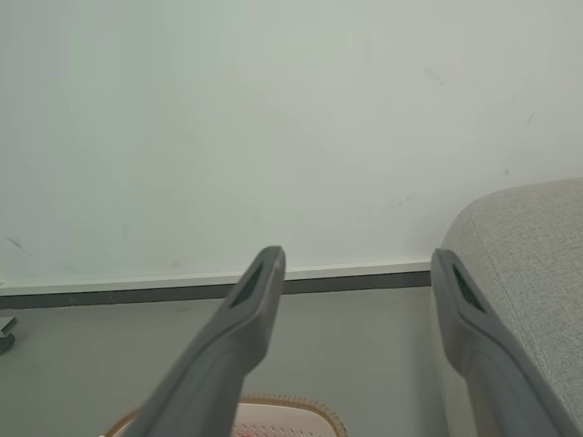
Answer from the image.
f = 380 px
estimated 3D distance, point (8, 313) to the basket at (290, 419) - 87.1 centimeters
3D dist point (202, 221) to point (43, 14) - 41.7 centimeters
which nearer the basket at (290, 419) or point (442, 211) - The basket at (290, 419)
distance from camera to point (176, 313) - 88.6 centimeters
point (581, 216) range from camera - 30.6 centimeters
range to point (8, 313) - 100.3 centimeters
